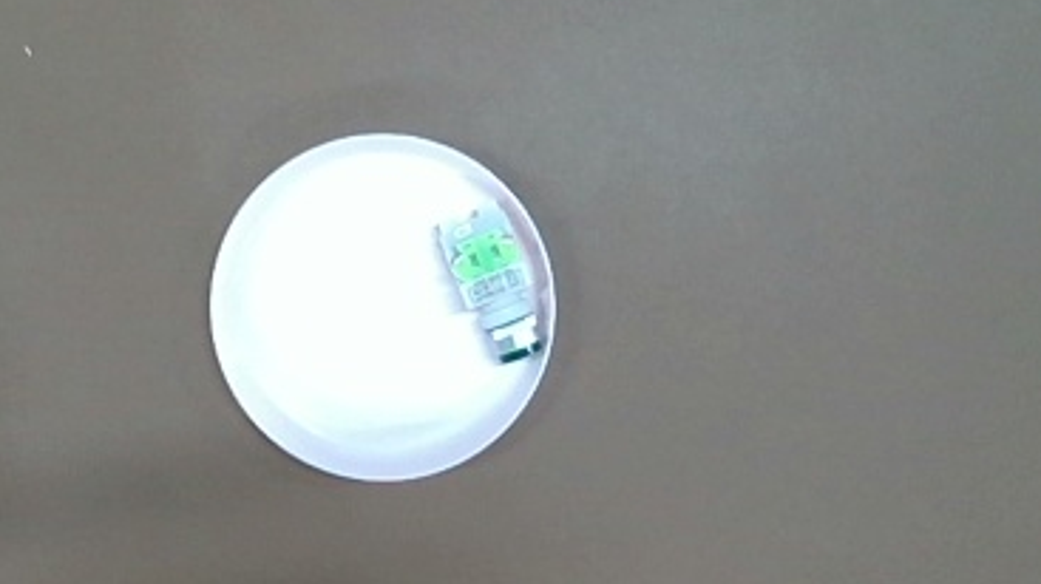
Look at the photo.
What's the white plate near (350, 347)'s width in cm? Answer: 18.4 centimeters.
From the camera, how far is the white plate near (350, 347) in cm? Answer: 60.2 centimeters.
